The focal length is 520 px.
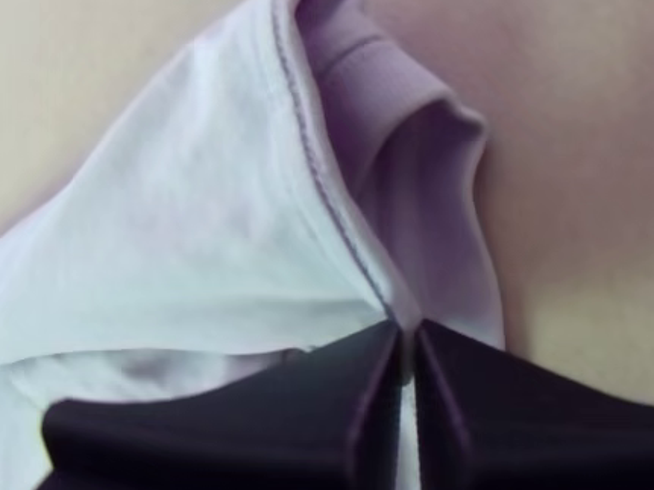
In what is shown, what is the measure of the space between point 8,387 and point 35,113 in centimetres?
14.0

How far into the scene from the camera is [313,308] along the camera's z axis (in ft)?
0.435

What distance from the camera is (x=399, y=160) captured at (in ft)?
0.381

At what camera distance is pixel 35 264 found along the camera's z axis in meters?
0.186

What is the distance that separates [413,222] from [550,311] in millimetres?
37

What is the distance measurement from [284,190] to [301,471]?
87mm

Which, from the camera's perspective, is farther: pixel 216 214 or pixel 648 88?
pixel 216 214

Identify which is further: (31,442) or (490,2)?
(31,442)

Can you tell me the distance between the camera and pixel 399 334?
99mm

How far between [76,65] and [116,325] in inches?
4.43

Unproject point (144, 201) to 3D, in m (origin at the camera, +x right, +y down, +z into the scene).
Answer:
(-0.055, -0.012, 0.149)

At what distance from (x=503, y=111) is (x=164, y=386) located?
13.8 cm

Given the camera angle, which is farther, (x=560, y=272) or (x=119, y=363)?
(x=119, y=363)

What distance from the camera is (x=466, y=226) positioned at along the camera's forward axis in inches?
4.43

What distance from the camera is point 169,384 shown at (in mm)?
169

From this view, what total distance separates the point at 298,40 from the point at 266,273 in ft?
0.191

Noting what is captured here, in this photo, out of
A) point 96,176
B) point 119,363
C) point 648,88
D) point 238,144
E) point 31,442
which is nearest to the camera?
point 648,88

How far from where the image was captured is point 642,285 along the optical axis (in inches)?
3.88

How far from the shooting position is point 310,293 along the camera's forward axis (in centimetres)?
13.0

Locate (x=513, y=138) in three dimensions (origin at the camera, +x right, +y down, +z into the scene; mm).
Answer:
(42, -24, 112)

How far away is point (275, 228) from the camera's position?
4.94 inches

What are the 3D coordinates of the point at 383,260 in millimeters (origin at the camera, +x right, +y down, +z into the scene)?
(12, 3, 112)

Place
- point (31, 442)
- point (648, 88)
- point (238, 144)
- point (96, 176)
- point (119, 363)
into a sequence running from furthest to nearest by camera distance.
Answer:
1. point (31, 442)
2. point (119, 363)
3. point (96, 176)
4. point (238, 144)
5. point (648, 88)
